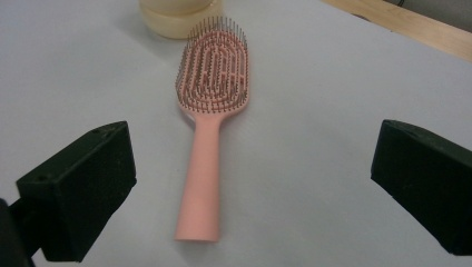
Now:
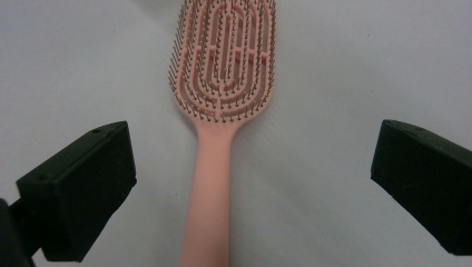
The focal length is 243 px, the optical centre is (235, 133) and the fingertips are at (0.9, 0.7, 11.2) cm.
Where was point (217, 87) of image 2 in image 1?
[209, 94]
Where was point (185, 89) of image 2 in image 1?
[186, 97]
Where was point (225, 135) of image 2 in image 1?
[215, 120]
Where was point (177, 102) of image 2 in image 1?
[180, 105]
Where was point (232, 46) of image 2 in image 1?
[219, 71]
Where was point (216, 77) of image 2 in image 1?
[208, 88]
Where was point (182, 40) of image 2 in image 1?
[184, 70]
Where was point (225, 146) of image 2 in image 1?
[215, 129]
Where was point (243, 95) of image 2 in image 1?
[227, 98]
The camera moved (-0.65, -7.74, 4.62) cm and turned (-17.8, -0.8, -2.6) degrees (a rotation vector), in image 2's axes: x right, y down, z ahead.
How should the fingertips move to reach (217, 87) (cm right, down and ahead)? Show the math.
Match in image 1: (209, 94)
Lens distortion: small
Corrected for the turn = (209, 94) rotated by (17.8, 0.8, 2.6) degrees = (214, 9)
Parallax in y = 9 − 87 = -78 px
Pixels from centre = 9 − 133 = -124 px
Depth = (focal length × move down − pixels from centre × move ahead) ÷ parallax = (243 × (-7.74) − (-124) × 4.62) ÷ (-78) = (-1880.82 − (-572.88)) ÷ (-78) = -1307.94 ÷ (-78) = 16.8 cm
Right of the camera = (x − centre x) × depth ÷ focal length = (217 − 235) × 16.8 ÷ 243 = -1.2 cm
Down from the camera = (y − centre y) × depth ÷ focal length = (87 − 133) × 16.8 ÷ 243 = -3.2 cm
Offset = (right, down, depth) − fingertips = (-1.2, -3.2, 16.8) − (0.9, 0.7, 11.2) = (-2.1, -3.9, 5.6) cm
Is that point where the fingertips would close? no
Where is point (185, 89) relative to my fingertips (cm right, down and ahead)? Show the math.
Match in image 1: (186, 97)
Lens distortion: small
Corrected for the turn = (186, 97) rotated by (17.8, 0.8, 2.6) degrees = (188, 11)
Parallax in y = 11 − 89 = -78 px
Pixels from centre = 11 − 133 = -122 px
Depth = (focal length × move down − pixels from centre × move ahead) ÷ parallax = (243 × (-7.74) − (-122) × 4.62) ÷ (-78) = (-1880.82 − (-563.64)) ÷ (-78) = -1317.18 ÷ (-78) = 16.9 cm
Right of the camera = (x − centre x) × depth ÷ focal length = (185 − 235) × 16.9 ÷ 243 = -3.5 cm
Down from the camera = (y − centre y) × depth ÷ focal length = (89 − 133) × 16.9 ÷ 243 = -3.1 cm
Offset = (right, down, depth) − fingertips = (-3.5, -3.1, 16.9) − (0.9, 0.7, 11.2) = (-4.4, -3.8, 5.7) cm
Is that point where the fingertips would close? no
